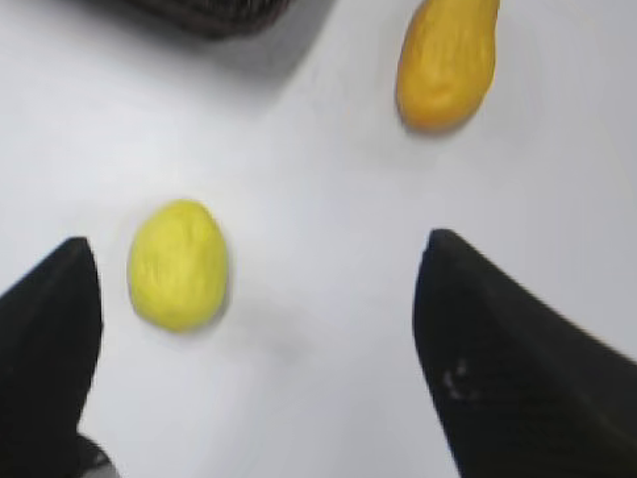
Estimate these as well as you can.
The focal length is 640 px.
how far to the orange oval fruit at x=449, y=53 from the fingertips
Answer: About 0.339 m
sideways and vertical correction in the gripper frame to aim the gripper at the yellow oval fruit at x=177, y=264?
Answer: Left by 0.047 m, down by 0.143 m
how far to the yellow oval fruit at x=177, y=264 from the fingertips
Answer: About 0.267 m
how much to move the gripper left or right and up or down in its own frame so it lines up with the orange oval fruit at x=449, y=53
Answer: Right by 0.128 m, down by 0.043 m
